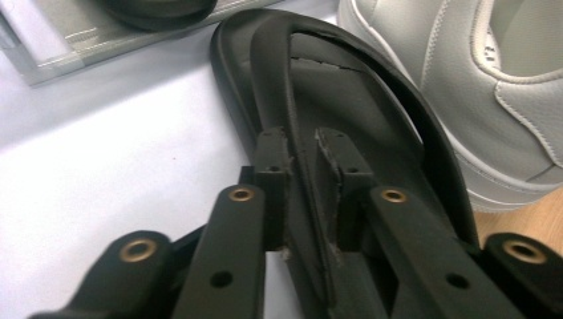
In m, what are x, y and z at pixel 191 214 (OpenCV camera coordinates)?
(-0.050, 0.030, 0.159)

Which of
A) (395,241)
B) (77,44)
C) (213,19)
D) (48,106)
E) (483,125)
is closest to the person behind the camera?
(395,241)

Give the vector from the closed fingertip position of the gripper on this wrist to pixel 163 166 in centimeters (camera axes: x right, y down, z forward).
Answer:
(-8.0, 0.2, 6.0)

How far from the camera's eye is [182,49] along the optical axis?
22.7 cm

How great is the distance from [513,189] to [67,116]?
272mm

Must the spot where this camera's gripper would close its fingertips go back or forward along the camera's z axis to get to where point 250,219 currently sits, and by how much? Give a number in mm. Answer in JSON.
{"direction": "back", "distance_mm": 45}

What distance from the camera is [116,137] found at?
6.97 inches

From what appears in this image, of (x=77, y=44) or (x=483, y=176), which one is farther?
(x=77, y=44)

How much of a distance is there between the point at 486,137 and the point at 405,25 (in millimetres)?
94

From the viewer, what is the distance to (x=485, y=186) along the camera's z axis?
173mm

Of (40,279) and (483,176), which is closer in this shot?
(40,279)

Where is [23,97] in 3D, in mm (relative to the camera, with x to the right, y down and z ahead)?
(-164, -39, 181)

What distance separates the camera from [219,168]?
177mm

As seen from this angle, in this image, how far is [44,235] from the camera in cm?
14.2

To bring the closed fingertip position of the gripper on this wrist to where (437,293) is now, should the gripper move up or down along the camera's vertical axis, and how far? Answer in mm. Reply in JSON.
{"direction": "down", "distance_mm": 20}

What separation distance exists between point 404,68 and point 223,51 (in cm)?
12.7

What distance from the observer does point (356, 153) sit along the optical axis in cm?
9.2

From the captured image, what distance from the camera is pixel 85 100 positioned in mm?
188

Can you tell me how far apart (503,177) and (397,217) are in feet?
0.453

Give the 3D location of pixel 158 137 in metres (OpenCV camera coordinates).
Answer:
(-0.078, -0.014, 0.182)

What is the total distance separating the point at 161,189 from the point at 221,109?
6.9 cm

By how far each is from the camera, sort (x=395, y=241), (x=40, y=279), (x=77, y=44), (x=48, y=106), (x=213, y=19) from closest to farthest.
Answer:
(x=395, y=241)
(x=40, y=279)
(x=48, y=106)
(x=77, y=44)
(x=213, y=19)

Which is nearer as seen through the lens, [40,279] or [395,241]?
[395,241]

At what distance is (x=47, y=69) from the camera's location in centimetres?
18.8

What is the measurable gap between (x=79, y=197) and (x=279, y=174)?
0.132m

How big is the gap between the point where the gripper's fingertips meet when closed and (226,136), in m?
0.093

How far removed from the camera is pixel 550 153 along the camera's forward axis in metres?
0.140
